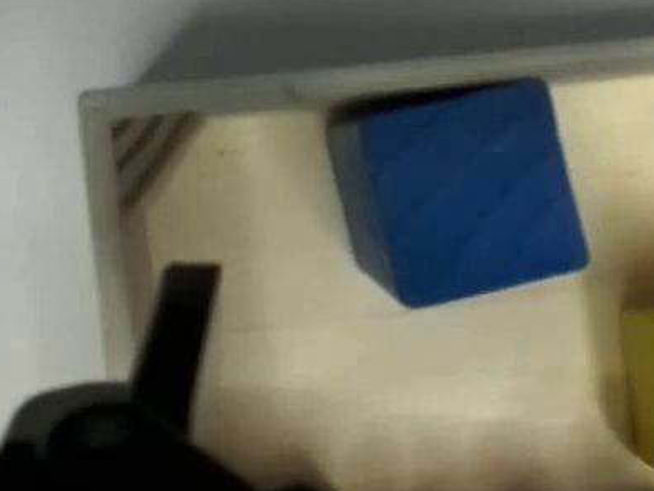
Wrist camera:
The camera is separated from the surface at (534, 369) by 255 mm.
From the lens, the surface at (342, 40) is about 244 mm away.
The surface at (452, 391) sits 253 mm from the camera.
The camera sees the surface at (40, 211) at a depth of 242 mm.
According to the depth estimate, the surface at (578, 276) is 254 mm from the camera.
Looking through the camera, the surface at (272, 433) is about 248 mm away.
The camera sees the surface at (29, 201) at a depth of 241 mm.
